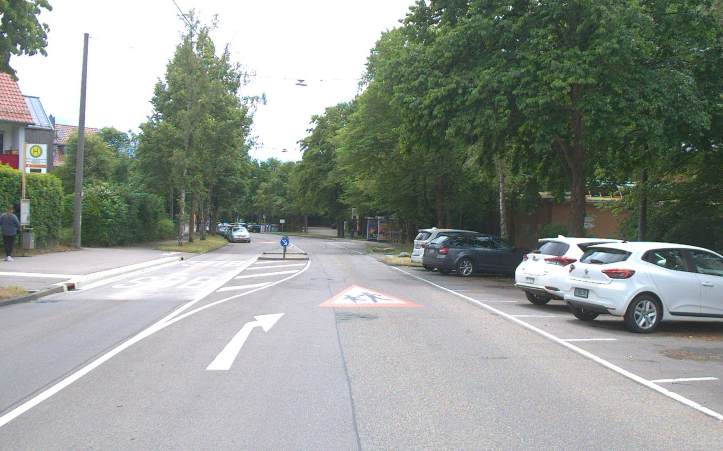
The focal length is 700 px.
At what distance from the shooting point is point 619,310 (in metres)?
11.2

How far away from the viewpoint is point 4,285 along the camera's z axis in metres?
15.3

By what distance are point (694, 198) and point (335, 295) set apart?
21.8 metres

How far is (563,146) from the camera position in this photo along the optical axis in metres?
24.7

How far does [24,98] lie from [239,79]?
15.2 meters

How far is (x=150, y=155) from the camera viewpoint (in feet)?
146

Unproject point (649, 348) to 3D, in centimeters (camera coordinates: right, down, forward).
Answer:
(406, 165, 977)

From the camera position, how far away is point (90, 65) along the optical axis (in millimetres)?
31572

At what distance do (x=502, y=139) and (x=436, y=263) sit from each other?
7339mm

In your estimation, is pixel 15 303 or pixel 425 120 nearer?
pixel 15 303

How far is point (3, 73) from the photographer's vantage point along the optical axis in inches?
550

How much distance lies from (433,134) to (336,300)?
43.8 ft

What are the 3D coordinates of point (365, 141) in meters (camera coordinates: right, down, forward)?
(0.26, -5.09, 44.13)

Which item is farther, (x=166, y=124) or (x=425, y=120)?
(x=166, y=124)

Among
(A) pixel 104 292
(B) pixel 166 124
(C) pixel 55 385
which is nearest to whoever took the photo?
(C) pixel 55 385

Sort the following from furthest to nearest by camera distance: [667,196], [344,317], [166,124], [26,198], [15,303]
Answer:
[166,124], [667,196], [26,198], [15,303], [344,317]

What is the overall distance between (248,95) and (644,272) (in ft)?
159

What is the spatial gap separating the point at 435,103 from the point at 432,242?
203 inches

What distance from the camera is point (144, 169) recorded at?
43242 millimetres

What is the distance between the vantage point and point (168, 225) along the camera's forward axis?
5610cm

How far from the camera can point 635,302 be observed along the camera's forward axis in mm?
10774

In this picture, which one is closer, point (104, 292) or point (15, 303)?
point (15, 303)

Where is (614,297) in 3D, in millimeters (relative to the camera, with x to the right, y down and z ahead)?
(4122, 1117, 11307)
